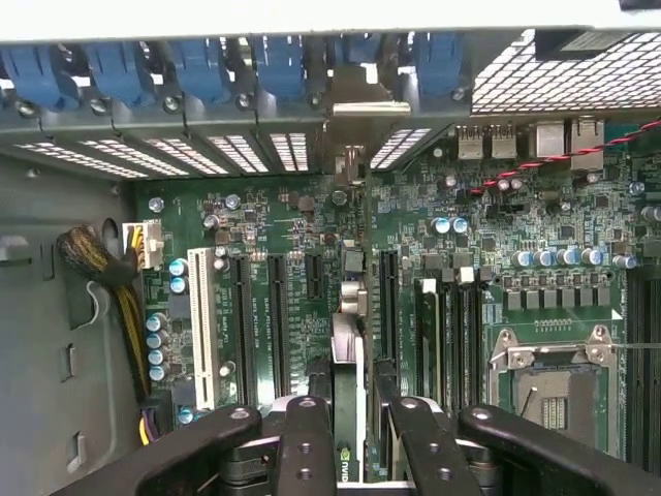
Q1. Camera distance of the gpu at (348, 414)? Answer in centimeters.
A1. 13.4 centimetres

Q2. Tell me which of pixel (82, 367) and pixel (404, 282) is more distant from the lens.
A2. pixel (404, 282)

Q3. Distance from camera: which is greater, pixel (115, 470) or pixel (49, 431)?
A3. pixel (49, 431)

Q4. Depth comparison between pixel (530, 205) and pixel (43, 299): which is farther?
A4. pixel (530, 205)

